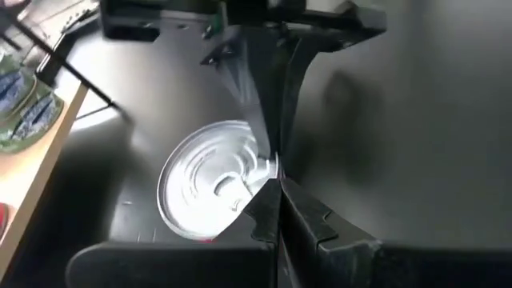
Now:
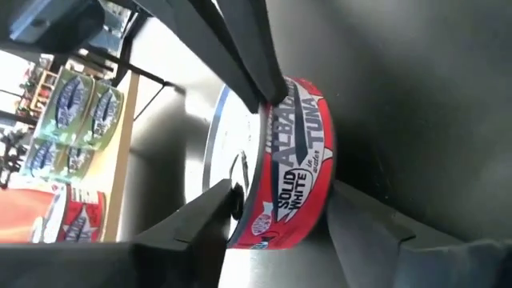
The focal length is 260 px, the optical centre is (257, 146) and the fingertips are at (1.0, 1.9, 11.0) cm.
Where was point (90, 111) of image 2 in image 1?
[20, 111]
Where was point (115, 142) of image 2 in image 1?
[37, 152]
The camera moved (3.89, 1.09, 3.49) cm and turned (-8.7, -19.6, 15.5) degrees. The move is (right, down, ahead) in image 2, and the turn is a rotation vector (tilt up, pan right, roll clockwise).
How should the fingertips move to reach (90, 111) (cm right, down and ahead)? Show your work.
Match in image 1: (20, 111)
Lens distortion: small
Without the rotation = (20, 111) rotated by (8.7, 19.6, -15.5) degrees = (140, 124)
Disparity in x = 140 - 90 = 50 px
Pixels from centre = 140 - 257 = -117 px
Depth = (focal length · move right - pixels from centre · move ahead) / disparity = (260 · 3.89 - (-117) · 3.49) / 50 = (1011.4 - (-408.33)) / 50 = 1419.73 / 50 = 28.4 cm
Right of the camera ≈ -18.5 cm
Down from the camera ≈ -3.9 cm
From the fingertips = (right, down, depth) - fingertips = (-18.5, -3.9, 28.4) - (1.0, 1.9, 11.0) = (-19.5, -5.8, 17.4) cm
Between the fingers? no
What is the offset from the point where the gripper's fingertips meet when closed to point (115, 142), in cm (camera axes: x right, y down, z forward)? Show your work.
Match in image 1: (37, 152)
Lens distortion: small
Without the rotation = (37, 152) rotated by (8.7, 19.6, -15.5) degrees = (162, 152)
Disparity in x = 162 - 115 = 47 px
Pixels from centre = 162 - 257 = -95 px
Depth = (focal length · move right - pixels from centre · move ahead) / disparity = (260 · 3.89 - (-95) · 3.49) / 47 = (1011.4 - (-331.55)) / 47 = 1342.95 / 47 = 28.6 cm
Right of the camera = (x - centre x) · depth / focal length = (115 - 257) · 28.6 / 260 = -15.6 cm
Down from the camera = (y - centre y) · depth / focal length = (142 - 146) · 28.6 / 260 = -0.4 cm
From the fingertips = (right, down, depth) - fingertips = (-15.6, -0.4, 28.6) - (1.0, 1.9, 11.0) = (-16.6, -2.3, 17.6) cm
Between the fingers? no
